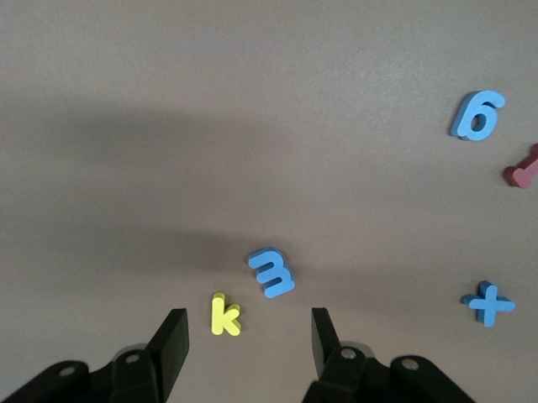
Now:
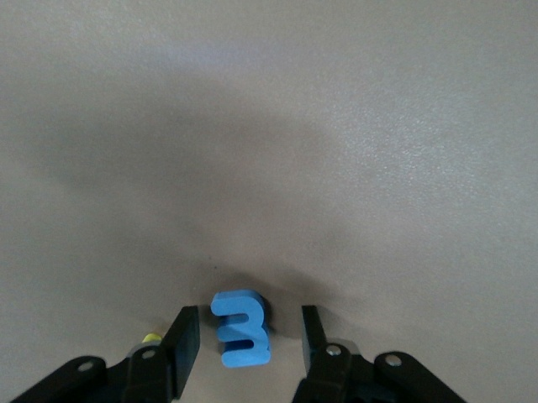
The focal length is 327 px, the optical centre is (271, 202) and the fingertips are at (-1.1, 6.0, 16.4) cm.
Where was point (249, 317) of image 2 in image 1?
[274, 264]
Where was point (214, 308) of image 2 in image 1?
[251, 264]
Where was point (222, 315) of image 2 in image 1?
[257, 267]
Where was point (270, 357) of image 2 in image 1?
[294, 284]
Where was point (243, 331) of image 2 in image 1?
[272, 273]
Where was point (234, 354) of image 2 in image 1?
[271, 289]
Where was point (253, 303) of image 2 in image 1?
[275, 255]
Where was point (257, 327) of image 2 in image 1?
[281, 268]
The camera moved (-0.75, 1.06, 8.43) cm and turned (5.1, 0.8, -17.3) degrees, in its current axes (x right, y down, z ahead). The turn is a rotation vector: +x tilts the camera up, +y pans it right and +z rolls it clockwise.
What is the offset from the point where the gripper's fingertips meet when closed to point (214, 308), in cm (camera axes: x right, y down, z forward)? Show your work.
Same point in image 1: (251, 264)
Lens distortion: small
Without the rotation = (251, 264) rotated by (-5.1, -0.8, 17.3) degrees = (224, 285)
Shift in y = 285 - 308 = -23 px
Pixels from centre = 285 - 202 = 83 px
Depth = (focal length * move down - pixels from centre * move ahead) / shift = (327 * 1.06 - 83 * 8.43) / (-23) = (346.62 - 699.69) / (-23) = -353.07 / (-23) = 15.4 cm
Right of the camera = (x - centre x) * depth / focal length = (214 - 271) * 15.4 / 327 = -2.7 cm
Down from the camera = (y - centre y) * depth / focal length = (308 - 202) * 15.4 / 327 = 5.0 cm
From the fingertips = (right, down, depth) - fingertips = (-2.7, 5.0, 15.4) - (-1.1, 6.0, 16.4) = (-1.6, -1.0, -1.0) cm
If I closed now, would that point be between the fingertips? maybe
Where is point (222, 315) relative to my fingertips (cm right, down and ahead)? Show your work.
Same point in image 1: (257, 267)
Lens distortion: small
Without the rotation = (257, 267) rotated by (-5.1, -0.8, 17.3) degrees = (229, 289)
Shift in y = 289 - 315 = -26 px
Pixels from centre = 289 - 202 = 87 px
Depth = (focal length * move down - pixels from centre * move ahead) / shift = (327 * 1.06 - 87 * 8.43) / (-26) = (346.62 - 733.41) / (-26) = -386.79 / (-26) = 14.9 cm
Right of the camera = (x - centre x) * depth / focal length = (222 - 271) * 14.9 / 327 = -2.2 cm
Down from the camera = (y - centre y) * depth / focal length = (315 - 202) * 14.9 / 327 = 5.1 cm
From the fingertips = (right, down, depth) - fingertips = (-2.2, 5.1, 14.9) - (-1.1, 6.0, 16.4) = (-1.1, -0.9, -1.5) cm
If I closed now, would that point be between the fingertips? maybe
